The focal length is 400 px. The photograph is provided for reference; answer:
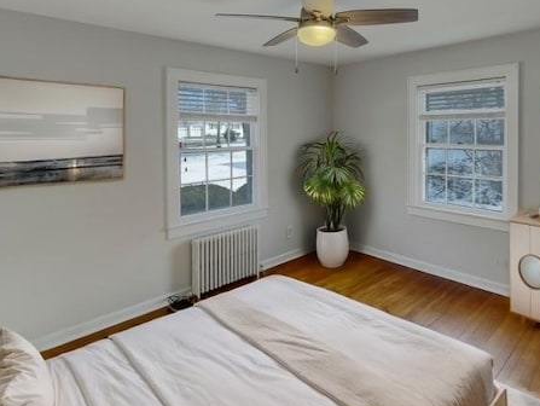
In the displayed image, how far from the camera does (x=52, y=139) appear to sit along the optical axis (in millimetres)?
3132

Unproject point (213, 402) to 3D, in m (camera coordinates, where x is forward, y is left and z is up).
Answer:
(1.48, 0.21, -0.76)

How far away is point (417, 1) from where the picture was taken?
270 centimetres

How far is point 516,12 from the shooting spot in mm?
2880

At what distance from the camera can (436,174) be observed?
14.2 feet

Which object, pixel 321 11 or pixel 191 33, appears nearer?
pixel 321 11

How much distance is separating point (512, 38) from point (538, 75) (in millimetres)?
430

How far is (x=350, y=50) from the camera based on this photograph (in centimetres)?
426

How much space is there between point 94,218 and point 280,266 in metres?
2.22

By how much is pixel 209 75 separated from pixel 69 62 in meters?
1.25

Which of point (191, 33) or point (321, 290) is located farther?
point (191, 33)

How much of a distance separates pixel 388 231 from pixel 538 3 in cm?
279

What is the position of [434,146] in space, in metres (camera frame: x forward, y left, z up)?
(4.30, -1.84, 0.62)

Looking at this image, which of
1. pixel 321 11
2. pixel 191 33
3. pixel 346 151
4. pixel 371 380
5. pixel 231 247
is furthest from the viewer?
pixel 346 151

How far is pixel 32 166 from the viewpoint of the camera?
3.06m

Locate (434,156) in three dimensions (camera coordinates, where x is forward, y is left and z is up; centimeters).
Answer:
(434, -186, 52)

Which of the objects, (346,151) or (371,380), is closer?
(371,380)

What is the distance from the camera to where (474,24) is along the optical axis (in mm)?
3203

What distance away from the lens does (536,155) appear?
11.1 feet

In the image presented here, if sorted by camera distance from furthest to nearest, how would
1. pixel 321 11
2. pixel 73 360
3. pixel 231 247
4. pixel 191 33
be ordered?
pixel 231 247, pixel 191 33, pixel 321 11, pixel 73 360

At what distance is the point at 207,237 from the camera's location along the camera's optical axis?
4.04 m

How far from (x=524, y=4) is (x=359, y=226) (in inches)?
121

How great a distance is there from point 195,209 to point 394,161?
92.9 inches
